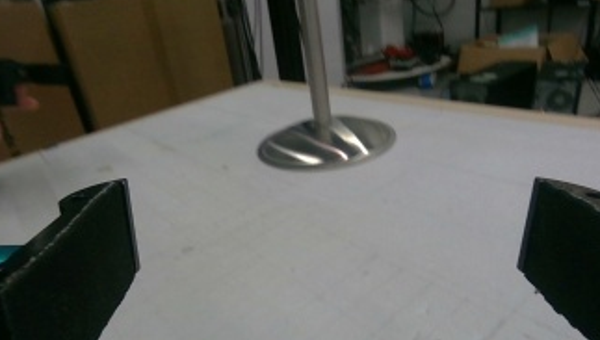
Tell me the distance from the viewpoint to point (398, 292). [inches] Number only. 8.6
From the camera, how far is point (168, 186) in inches? Number only. 15.3
Looking at this photo, what's the depth of point (6, 112) in inches? Number only. 65.4
Estimate depth: point (95, 222). [inches] Number only. 2.9
Farther one, point (117, 19) or point (446, 311)? point (117, 19)
From where this photo was taken, how far away is point (56, 112) in inches? Number only. 70.0
Estimate the real-world distance between point (56, 112) and point (446, 311). [inches] Number only. 78.5
